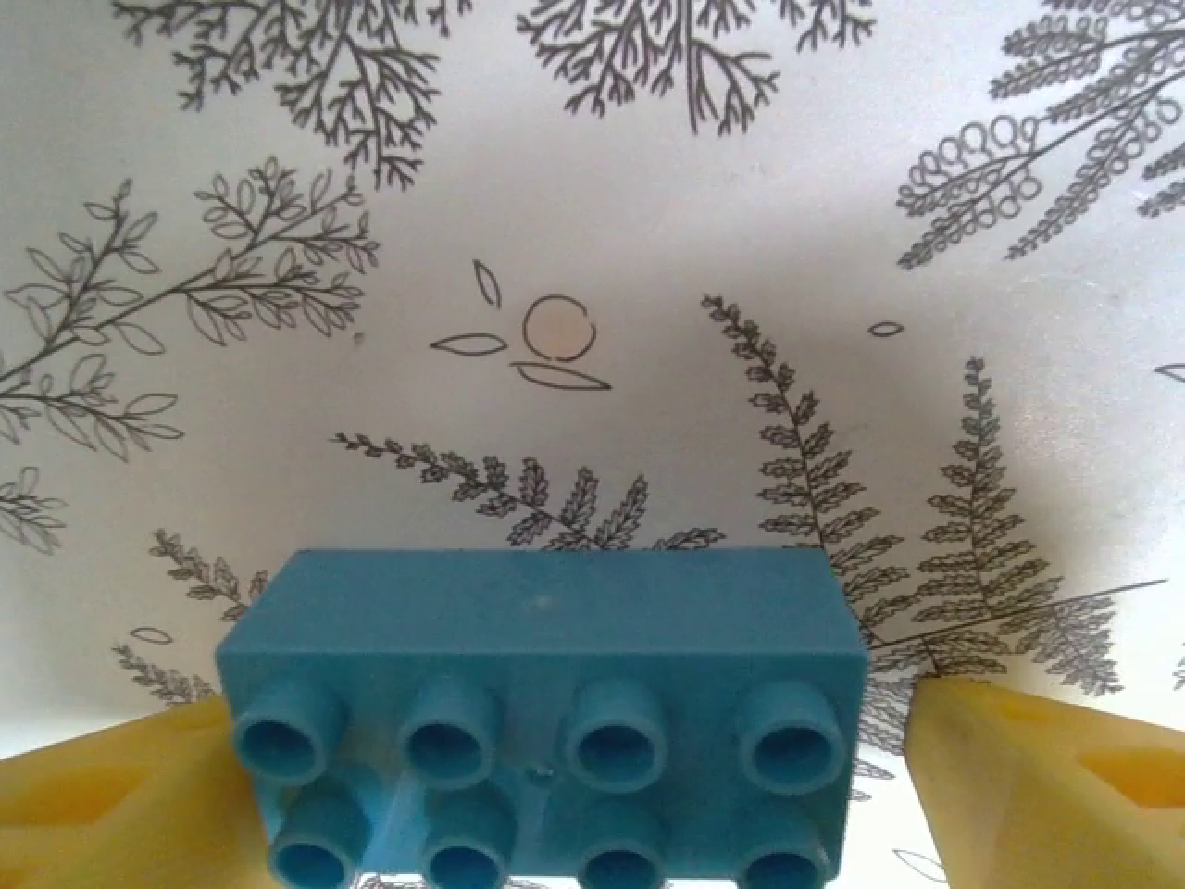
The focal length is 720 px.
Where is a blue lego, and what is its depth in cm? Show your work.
Pixel: (547, 649)
Edge pixels: (232, 718), (858, 718)
Apparent size = 858 - 232 = 626 px
Actual size ≈ 6.1 cm
Distance = focal length · actual size / apparent size = 720 · 6.1 / 626 = 7.0 cm
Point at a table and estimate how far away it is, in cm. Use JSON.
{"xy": [593, 186], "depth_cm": 7.0}
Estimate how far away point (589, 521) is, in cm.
8.4
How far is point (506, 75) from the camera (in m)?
0.07
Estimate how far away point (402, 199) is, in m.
0.07
